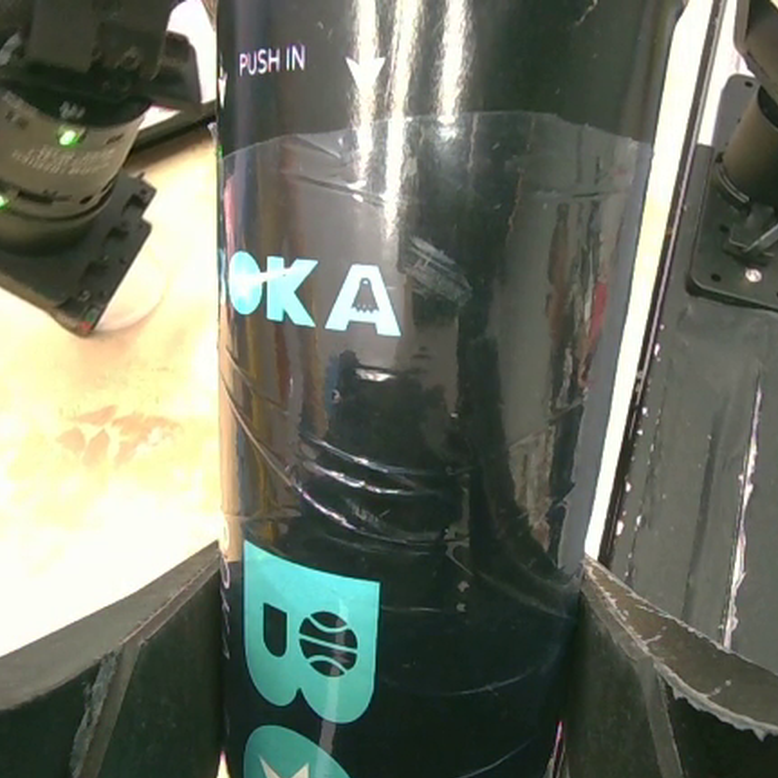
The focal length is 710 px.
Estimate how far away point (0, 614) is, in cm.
33.0
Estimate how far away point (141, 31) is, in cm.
19.3
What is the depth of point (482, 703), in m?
0.096
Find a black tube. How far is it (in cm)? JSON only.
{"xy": [435, 166], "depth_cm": 7.7}
